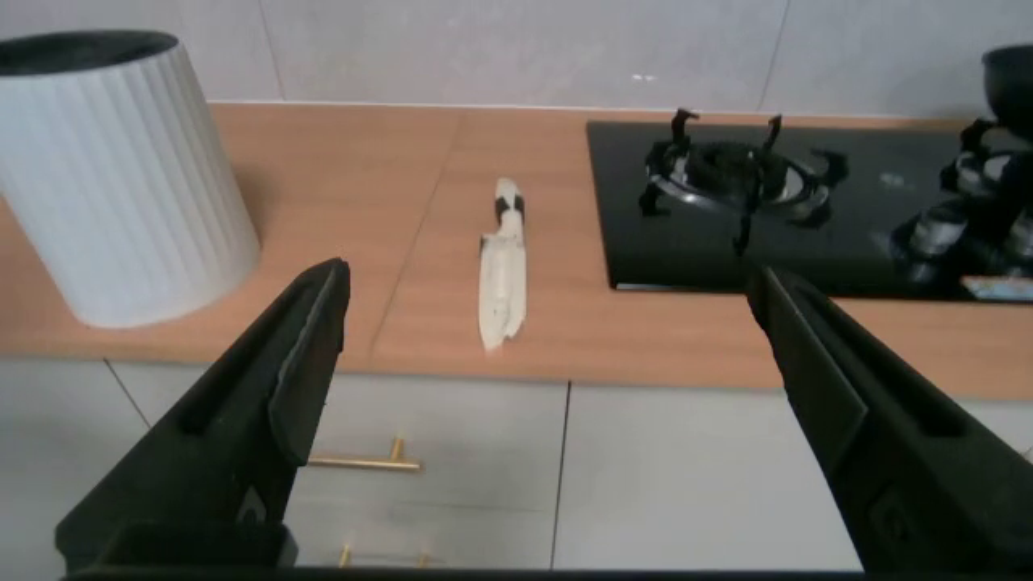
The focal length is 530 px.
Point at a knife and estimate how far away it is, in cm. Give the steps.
Position in the image: (504, 283)
Opposite edges: (480, 264), (525, 264)
Size in pixels = 525 - 480 = 45 px
Physical size ≈ 4.2 cm
Distance from the camera = focal length × physical size / size in pixels = 530 × 4.2 / 45 = 49.5 cm
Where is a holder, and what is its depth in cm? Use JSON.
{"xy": [120, 170], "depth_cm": 36.4}
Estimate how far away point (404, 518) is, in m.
0.614
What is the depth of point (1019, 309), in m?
0.461
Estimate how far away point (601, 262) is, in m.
0.510
